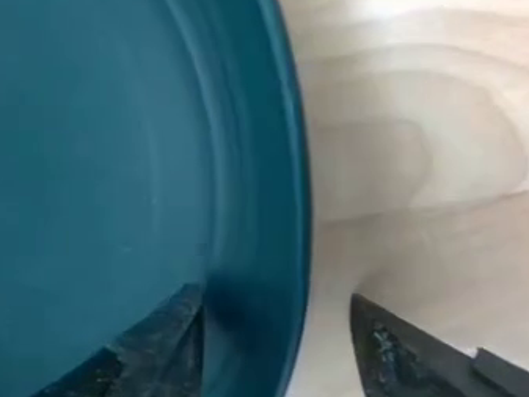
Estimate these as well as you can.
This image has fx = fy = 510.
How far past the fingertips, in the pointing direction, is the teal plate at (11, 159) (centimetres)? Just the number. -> 2.4
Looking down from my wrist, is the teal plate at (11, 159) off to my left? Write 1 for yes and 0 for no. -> 1
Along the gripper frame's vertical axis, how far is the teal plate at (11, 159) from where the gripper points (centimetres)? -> 2.5 up
